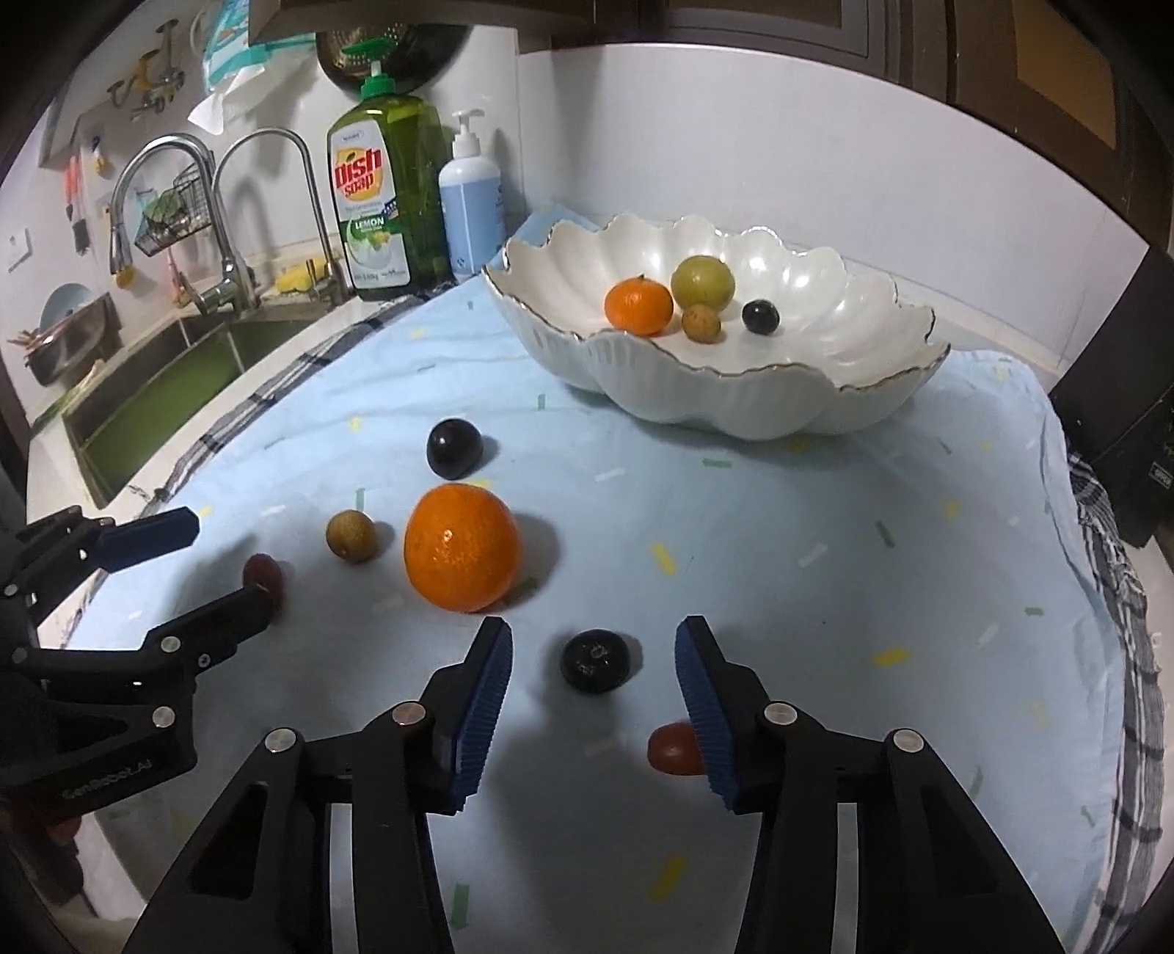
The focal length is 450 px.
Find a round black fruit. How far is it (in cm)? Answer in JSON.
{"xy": [596, 661], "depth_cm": 13.4}
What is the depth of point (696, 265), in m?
0.29
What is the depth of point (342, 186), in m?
0.30
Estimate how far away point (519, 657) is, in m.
0.15
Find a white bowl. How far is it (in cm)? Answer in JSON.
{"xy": [734, 412], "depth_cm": 17.4}
